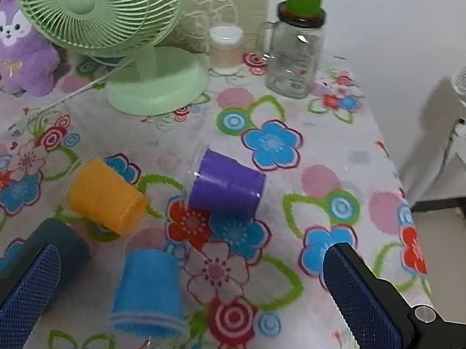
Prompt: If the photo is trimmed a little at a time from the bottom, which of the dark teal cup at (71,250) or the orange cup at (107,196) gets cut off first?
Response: the dark teal cup

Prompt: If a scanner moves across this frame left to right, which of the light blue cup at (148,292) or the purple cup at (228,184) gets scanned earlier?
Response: the light blue cup

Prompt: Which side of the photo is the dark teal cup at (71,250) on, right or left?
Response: left

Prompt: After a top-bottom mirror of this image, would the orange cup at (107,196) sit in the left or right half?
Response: left

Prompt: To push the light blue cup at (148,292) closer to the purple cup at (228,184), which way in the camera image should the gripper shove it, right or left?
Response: right

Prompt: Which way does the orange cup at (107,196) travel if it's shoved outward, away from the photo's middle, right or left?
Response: left

